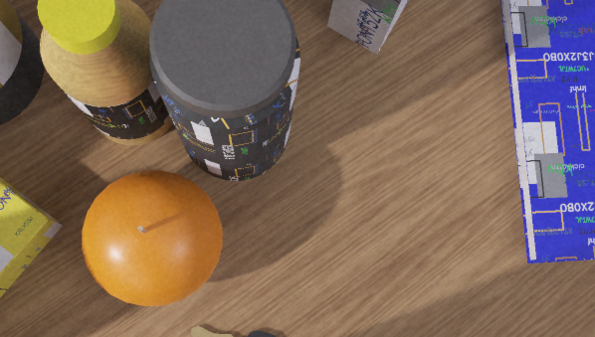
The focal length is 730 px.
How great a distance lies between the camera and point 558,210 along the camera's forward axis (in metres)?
0.416

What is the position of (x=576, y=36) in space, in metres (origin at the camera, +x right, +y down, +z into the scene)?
(0.171, -0.081, 0.438)

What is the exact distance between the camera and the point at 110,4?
0.990 ft

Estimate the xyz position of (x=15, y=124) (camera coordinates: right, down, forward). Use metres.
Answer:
(-0.160, -0.025, 0.426)

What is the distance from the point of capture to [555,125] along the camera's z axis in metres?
0.426

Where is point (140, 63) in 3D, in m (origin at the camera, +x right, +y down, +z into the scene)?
(-0.070, -0.047, 0.333)

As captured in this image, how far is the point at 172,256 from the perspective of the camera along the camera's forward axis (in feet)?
1.162

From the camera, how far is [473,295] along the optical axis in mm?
419

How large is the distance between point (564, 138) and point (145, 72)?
24.5 centimetres

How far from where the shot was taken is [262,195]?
42.5 centimetres

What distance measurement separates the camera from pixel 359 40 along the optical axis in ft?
1.440

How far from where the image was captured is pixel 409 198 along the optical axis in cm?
42.9

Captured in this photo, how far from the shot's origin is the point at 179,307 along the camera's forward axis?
0.410m
